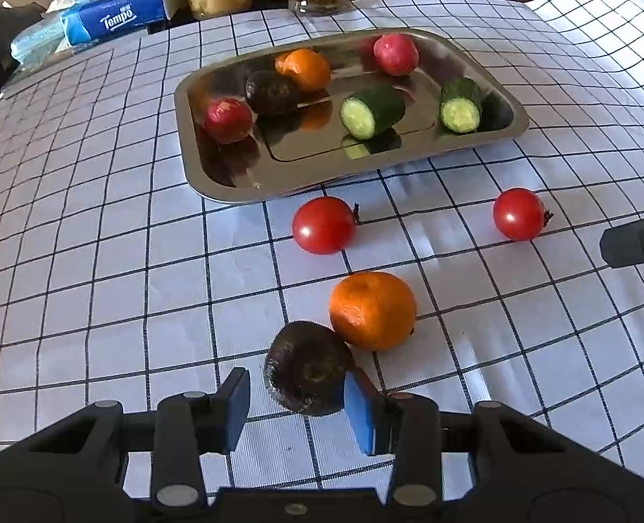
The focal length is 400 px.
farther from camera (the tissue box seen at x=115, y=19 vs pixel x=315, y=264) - The tissue box seen at x=115, y=19
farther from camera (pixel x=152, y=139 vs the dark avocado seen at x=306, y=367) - Pixel x=152, y=139
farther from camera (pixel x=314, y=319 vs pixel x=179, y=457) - Pixel x=314, y=319
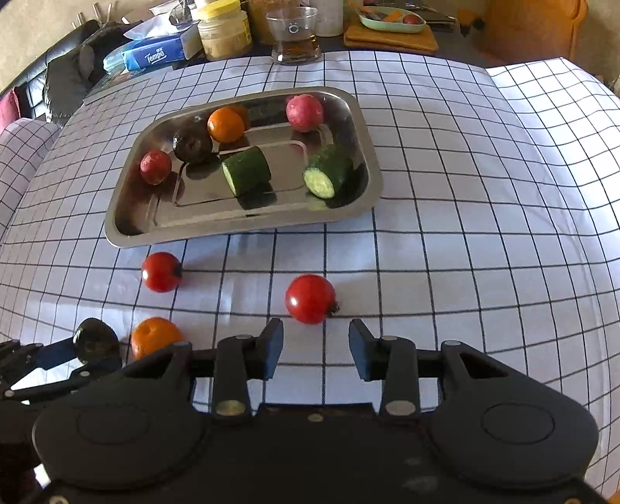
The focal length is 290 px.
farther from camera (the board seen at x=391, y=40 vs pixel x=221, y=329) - The board seen at x=391, y=40
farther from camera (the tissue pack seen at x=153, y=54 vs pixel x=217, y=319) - The tissue pack seen at x=153, y=54
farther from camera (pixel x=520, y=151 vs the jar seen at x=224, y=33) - The jar seen at x=224, y=33
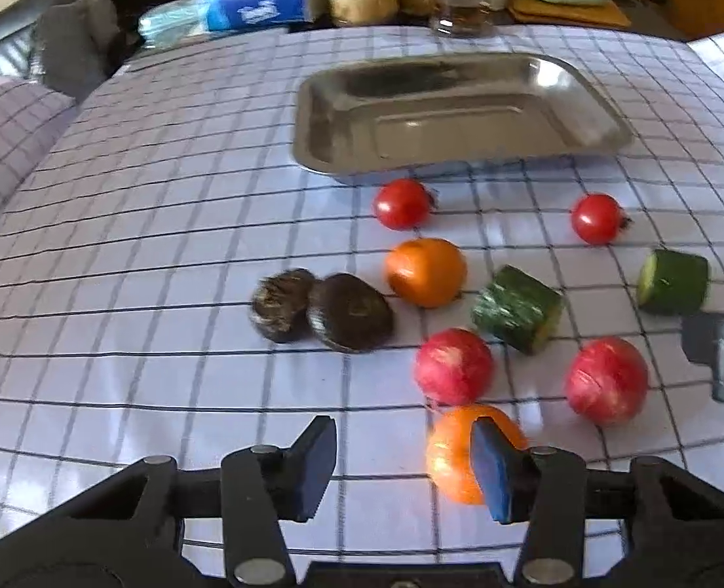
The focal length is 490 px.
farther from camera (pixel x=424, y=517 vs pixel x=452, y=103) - Pixel x=452, y=103
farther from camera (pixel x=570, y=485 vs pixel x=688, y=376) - Pixel x=688, y=376
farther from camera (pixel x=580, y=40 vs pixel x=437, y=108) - Pixel x=580, y=40
